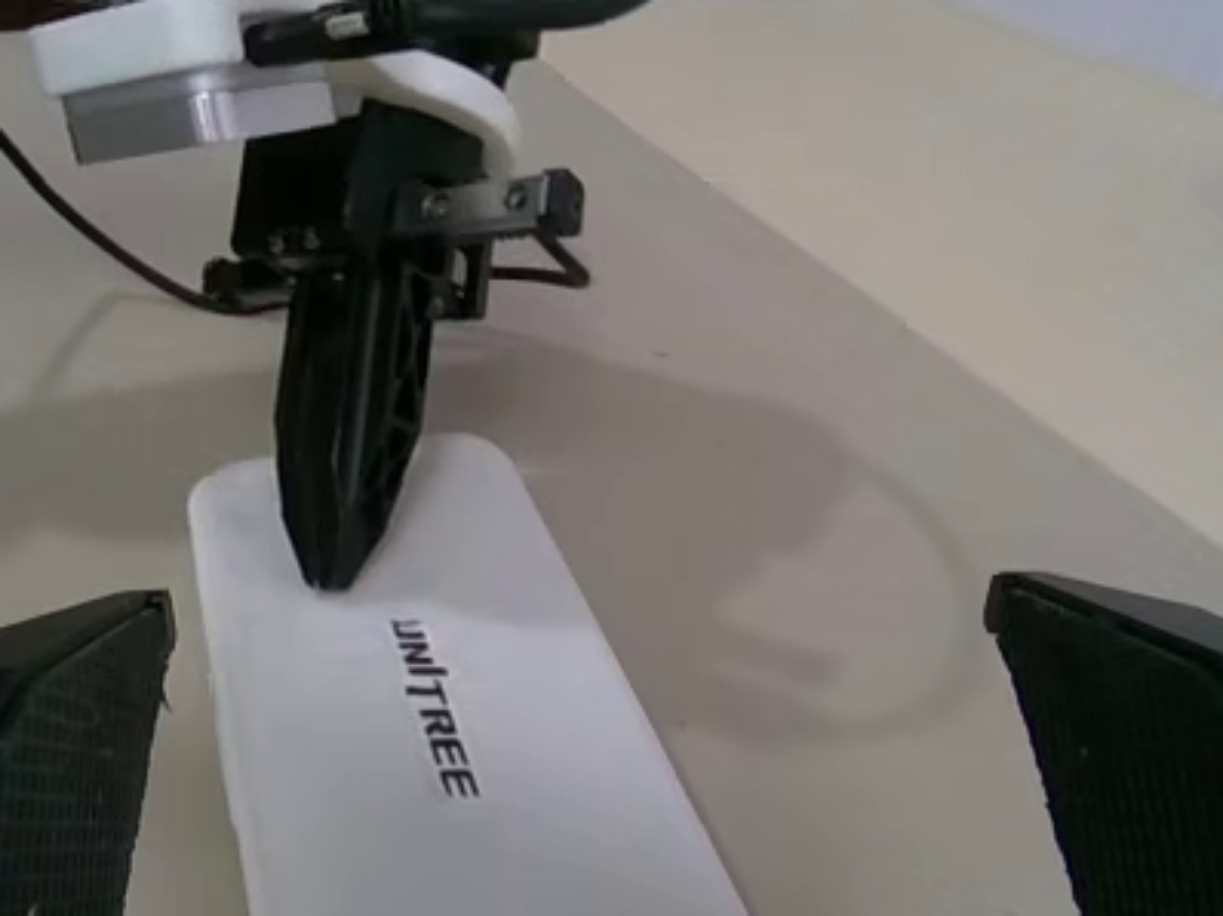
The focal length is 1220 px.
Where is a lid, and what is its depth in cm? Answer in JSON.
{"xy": [428, 754], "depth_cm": 24.5}
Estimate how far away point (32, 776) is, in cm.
7.2
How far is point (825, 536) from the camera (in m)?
0.343
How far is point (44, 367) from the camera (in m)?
0.400
